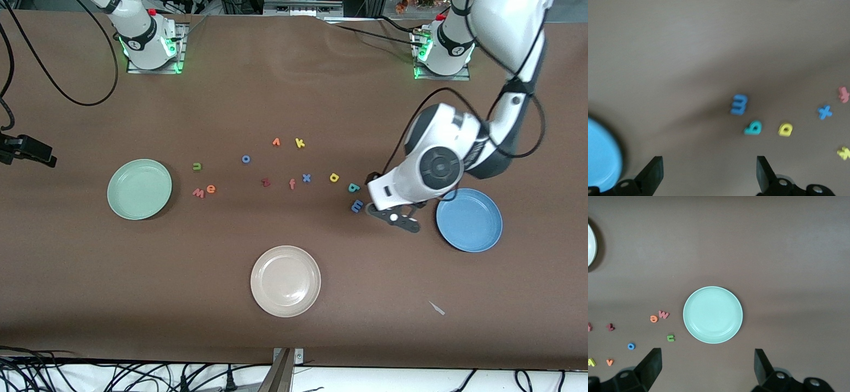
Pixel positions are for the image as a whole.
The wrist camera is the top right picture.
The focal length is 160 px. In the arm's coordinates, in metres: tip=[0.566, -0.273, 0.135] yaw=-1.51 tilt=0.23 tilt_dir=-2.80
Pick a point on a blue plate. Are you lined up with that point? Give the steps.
Blue plate: pixel (602, 156)
Spot straight below the gripper: (709, 108)
Gap right in the image ≈ -0.213 m
Gap up in the image ≈ -0.086 m
Image right, in the arm's axes = (cos(yaw), sin(yaw)) = (cos(-1.51), sin(-1.51)) = (0.061, -0.998)
Image up, in the arm's axes = (-sin(yaw), cos(yaw)) = (0.998, 0.061)
Move = gap right × image right + gap up × image up = -0.213 × (0.061, -0.998) + (-0.086) × (0.998, 0.061) = (-0.099, 0.207) m
Goal = tip + move = (0.566, -0.273) + (-0.099, 0.207) = (0.467, -0.066) m
Distance to move = √((-0.099)² + 0.207²) = 0.229 m
Lined up (within 0.02 m)? 0.229 ≥ 0.02, so no
